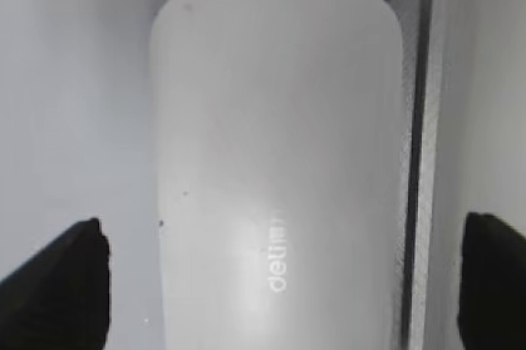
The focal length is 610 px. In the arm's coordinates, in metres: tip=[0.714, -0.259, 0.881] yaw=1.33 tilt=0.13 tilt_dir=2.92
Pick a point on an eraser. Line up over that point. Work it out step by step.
Eraser: pixel (276, 203)
Spot straight below the gripper: (280, 181)
Offset right in the image ≈ -0.001 m
Offset up in the image ≈ -0.006 m
Image right, in the arm's axes = (cos(yaw), sin(yaw)) = (cos(1.33), sin(1.33)) = (0.238, 0.971)
Image up, in the arm's axes = (-sin(yaw), cos(yaw)) = (-0.971, 0.238)
Move = offset right × image right + offset up × image up = -0.001 × (0.238, 0.971) + (-0.006) × (-0.971, 0.238) = (0.006, -0.002) m
Goal = tip + move = (0.714, -0.259) + (0.006, -0.002) = (0.720, -0.261) m
Length of the move = √(0.006² + (-0.002)²) = 0.006 m
Lined up already (within 0.02 m)? 0.006 < 0.02, so yes
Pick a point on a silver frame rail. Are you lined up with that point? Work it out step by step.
Silver frame rail: pixel (418, 102)
Spot straight below the gripper: (280, 181)
Offset right in the image ≈ 0.043 m
Offset up in the image ≈ 0.013 m
Image right, in the arm's axes = (cos(yaw), sin(yaw)) = (cos(1.33), sin(1.33)) = (0.238, 0.971)
Image up, in the arm's axes = (-sin(yaw), cos(yaw)) = (-0.971, 0.238)
Move = offset right × image right + offset up × image up = 0.043 × (0.238, 0.971) + 0.013 × (-0.971, 0.238) = (-0.002, 0.045) m
Goal = tip + move = (0.714, -0.259) + (-0.002, 0.045) = (0.712, -0.214) m
Length of the move = √((-0.002)² + 0.045²) = 0.045 m
Lined up (within 0.02 m)? 0.045 ≥ 0.02, so no
